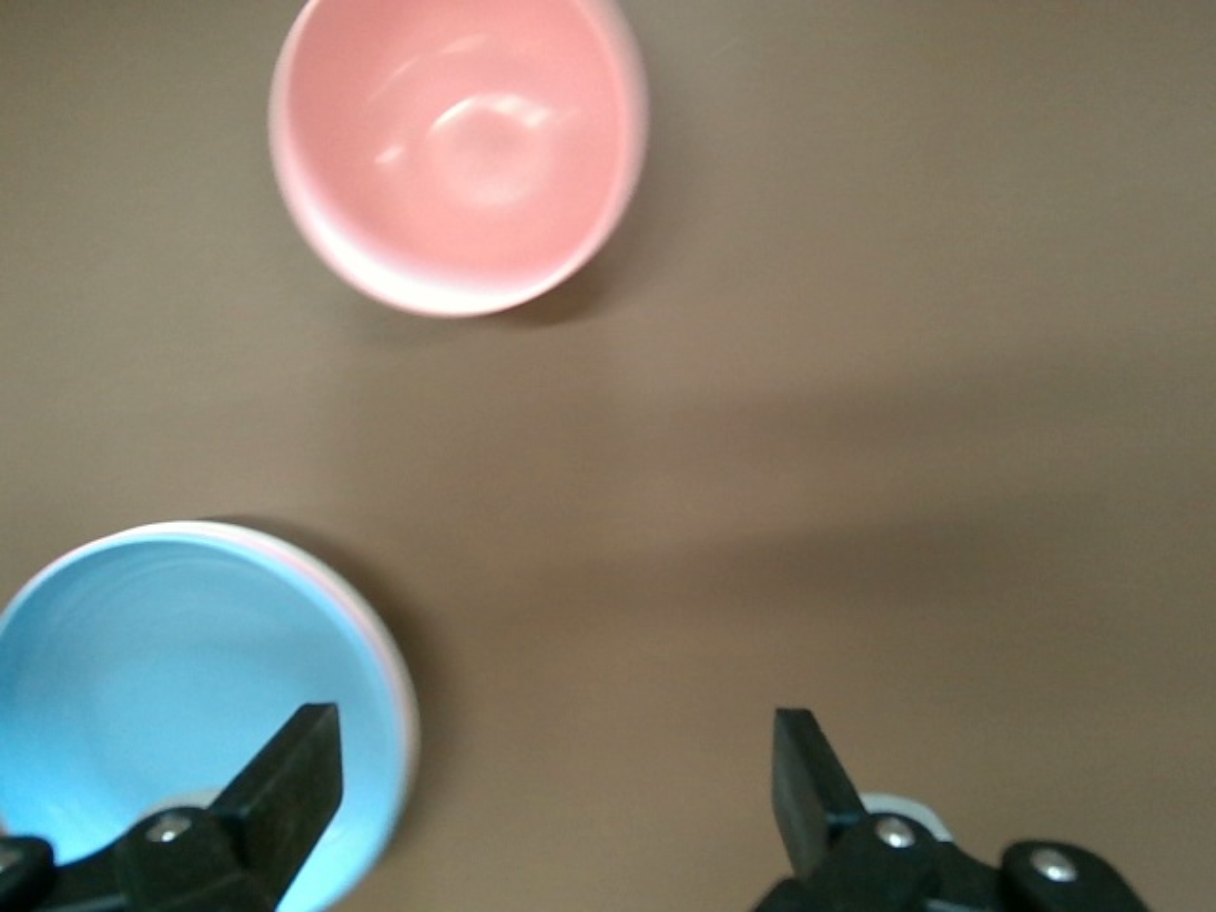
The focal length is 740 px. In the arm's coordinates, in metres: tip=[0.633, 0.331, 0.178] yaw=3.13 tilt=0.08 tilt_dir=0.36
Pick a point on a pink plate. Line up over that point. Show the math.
Pink plate: at (458, 141)
Going straight down, the gripper lands at: (614, 529)
Offset right in the image ≈ -0.065 m
Offset up in the image ≈ 0.174 m
Image right, in the arm's axes = (cos(yaw), sin(yaw)) = (cos(3.13), sin(3.13)) = (-1.000, 0.012)
Image up, in the arm's axes = (-sin(yaw), cos(yaw)) = (-0.012, -1.000)
Move = offset right * image right + offset up * image up = -0.065 * (-1.000, 0.012) + 0.174 * (-0.012, -1.000) = (0.063, -0.175) m
Target = tip + move = (0.633, 0.331) + (0.063, -0.175) = (0.696, 0.156) m
Distance to move = sqrt(0.063^2 + (-0.175)^2) = 0.186 m
Already lined up (within 0.02 m)? 0.186 >= 0.02, so no
